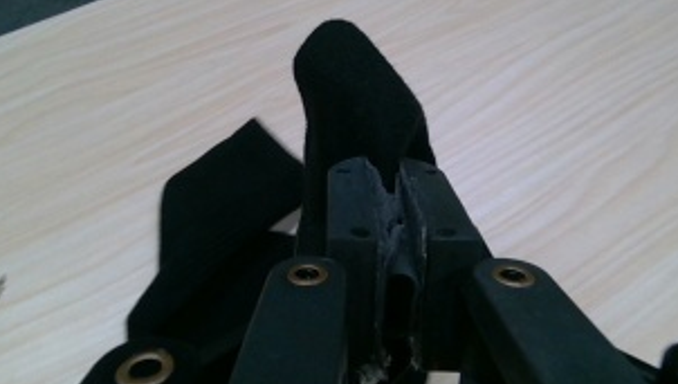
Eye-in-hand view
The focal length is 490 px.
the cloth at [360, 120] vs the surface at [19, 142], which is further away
surface at [19, 142]
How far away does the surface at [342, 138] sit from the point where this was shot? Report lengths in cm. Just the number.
12.8
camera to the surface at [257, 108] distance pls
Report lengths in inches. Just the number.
12.9
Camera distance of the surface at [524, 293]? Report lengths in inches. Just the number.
2.8
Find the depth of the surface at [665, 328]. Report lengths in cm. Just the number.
24.2
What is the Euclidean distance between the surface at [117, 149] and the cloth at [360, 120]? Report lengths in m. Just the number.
0.242
